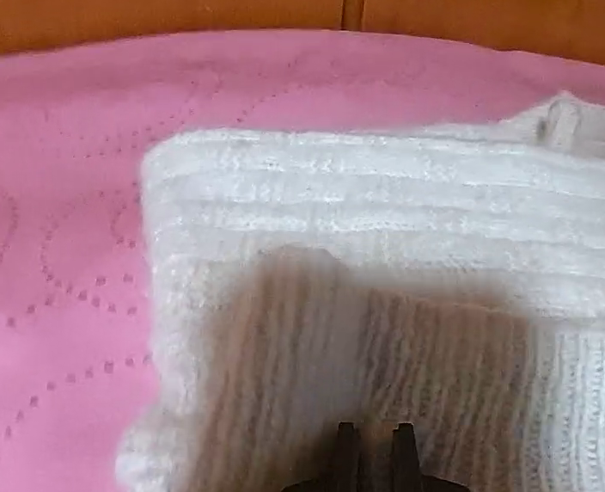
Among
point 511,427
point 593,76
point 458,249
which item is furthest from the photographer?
point 593,76

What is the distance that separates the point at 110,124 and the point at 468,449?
0.823ft

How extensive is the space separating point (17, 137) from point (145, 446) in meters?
0.23

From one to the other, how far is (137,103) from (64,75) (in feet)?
0.33

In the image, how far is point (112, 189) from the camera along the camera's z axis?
0.760 feet

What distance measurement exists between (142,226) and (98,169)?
0.06 m

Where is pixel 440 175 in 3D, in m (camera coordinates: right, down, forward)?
(0.053, -0.028, 0.200)

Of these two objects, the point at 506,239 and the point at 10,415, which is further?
the point at 506,239

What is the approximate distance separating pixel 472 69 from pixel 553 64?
0.11 metres

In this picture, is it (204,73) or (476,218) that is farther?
(204,73)

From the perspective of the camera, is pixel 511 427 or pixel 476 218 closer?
pixel 511 427

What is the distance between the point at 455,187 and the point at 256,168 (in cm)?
7.7

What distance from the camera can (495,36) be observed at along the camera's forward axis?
0.46 meters

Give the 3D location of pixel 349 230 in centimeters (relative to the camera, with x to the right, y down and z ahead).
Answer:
(1.6, -0.5, 17.9)

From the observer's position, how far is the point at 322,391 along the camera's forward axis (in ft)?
0.42

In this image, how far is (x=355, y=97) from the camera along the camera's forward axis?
0.32m

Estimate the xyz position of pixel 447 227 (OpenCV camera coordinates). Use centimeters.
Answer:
(5.0, -0.7, 18.1)

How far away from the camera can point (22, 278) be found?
0.19 metres

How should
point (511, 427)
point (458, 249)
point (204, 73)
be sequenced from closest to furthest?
point (511, 427)
point (458, 249)
point (204, 73)

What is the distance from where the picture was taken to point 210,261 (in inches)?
6.62

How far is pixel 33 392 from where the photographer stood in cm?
15.0

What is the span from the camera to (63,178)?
0.24 metres

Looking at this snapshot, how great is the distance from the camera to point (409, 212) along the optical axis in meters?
0.19
